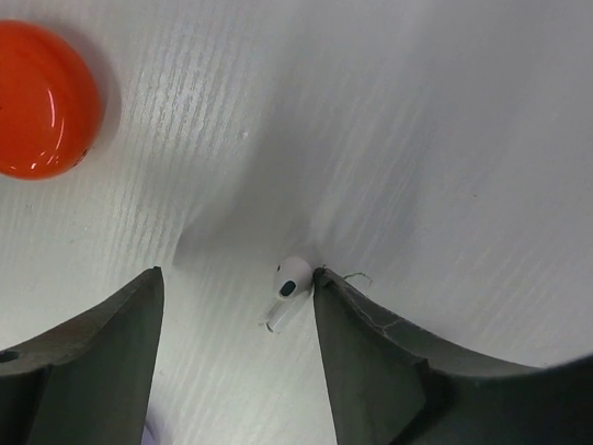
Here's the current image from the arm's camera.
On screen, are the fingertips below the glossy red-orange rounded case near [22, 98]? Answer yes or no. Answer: yes
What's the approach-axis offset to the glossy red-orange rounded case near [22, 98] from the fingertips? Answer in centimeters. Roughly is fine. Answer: 3
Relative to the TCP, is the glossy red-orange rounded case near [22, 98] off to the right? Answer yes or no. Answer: no
